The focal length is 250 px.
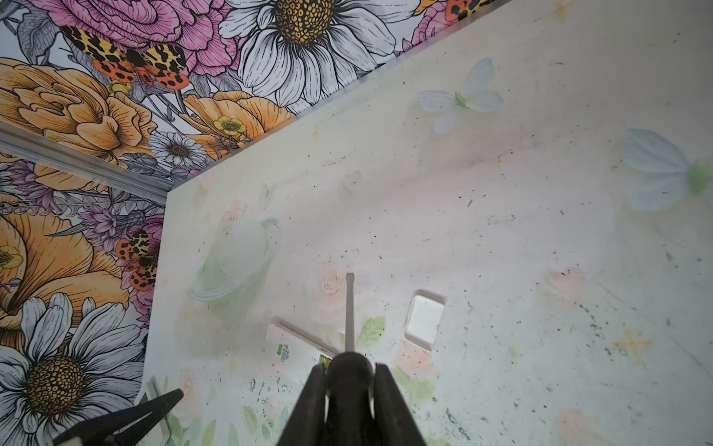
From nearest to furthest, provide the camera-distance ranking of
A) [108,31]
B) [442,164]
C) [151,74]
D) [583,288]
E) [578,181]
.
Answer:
[583,288], [578,181], [442,164], [108,31], [151,74]

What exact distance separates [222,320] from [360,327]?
297 mm

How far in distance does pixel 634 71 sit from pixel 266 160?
54.7cm

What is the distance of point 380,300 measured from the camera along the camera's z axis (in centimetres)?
34.2

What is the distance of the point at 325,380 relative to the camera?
75 mm

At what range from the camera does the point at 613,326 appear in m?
0.231

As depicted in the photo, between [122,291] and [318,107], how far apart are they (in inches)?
25.01

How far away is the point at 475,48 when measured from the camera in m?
0.356

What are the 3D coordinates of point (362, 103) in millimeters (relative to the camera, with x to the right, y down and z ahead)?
(22, -217, 436)

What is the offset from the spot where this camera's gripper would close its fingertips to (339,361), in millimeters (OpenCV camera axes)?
(-3, -7, -3)

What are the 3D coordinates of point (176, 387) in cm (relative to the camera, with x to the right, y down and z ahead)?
(-35.4, 28.9, 50.9)

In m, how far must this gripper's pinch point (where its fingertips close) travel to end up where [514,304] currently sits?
0.252

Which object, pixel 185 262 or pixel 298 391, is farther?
pixel 185 262

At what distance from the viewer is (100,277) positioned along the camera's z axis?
590mm

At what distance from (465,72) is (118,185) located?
2.727ft

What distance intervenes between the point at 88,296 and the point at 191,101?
476 millimetres

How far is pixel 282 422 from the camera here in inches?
14.72

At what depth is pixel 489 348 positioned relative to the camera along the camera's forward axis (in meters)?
0.271

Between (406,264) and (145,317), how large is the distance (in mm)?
702

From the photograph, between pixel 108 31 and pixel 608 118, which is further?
pixel 108 31

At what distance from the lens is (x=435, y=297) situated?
309 millimetres

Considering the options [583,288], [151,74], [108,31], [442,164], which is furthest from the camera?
[151,74]

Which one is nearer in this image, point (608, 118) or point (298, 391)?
point (608, 118)

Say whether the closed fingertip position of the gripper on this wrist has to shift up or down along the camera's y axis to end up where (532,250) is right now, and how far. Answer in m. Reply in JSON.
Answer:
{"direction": "up", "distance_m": 0.036}

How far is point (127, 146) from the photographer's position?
583 millimetres

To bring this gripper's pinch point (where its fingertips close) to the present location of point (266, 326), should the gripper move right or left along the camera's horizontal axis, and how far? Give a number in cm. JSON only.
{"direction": "left", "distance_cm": 14.3}

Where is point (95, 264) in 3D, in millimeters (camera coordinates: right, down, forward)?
(-600, 60, 586)
